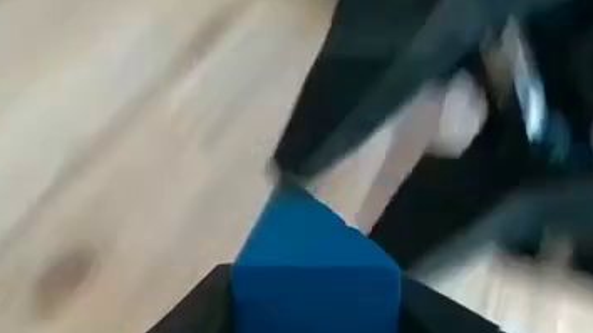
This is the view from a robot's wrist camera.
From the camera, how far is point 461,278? 36.5 cm.
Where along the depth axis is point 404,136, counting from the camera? 39.7 cm.
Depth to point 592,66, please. 15.4 cm.
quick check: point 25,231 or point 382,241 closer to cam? Point 382,241.
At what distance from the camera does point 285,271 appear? 8.4 cm.
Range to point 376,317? 8.5 cm.
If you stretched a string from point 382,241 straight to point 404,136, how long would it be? 25.0 cm.
